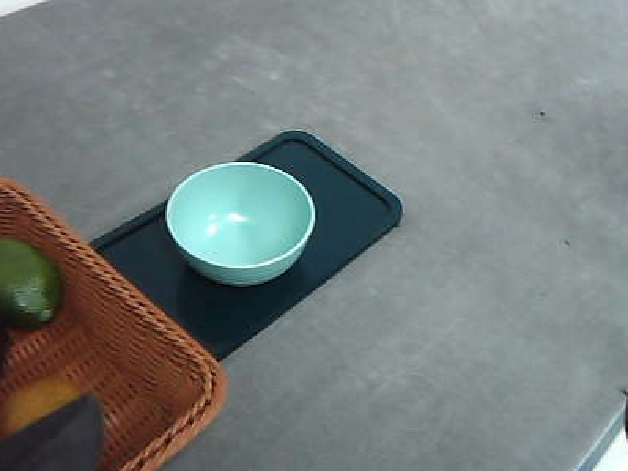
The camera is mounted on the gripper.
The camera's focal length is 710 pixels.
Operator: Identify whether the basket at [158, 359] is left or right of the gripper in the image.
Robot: The basket at [158, 359]? left.
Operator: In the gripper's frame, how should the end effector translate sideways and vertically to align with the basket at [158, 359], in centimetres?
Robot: Go 15.1 cm to the left and 18.9 cm down.
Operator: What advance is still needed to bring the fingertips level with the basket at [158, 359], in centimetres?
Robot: The basket at [158, 359]: 34.3 cm.
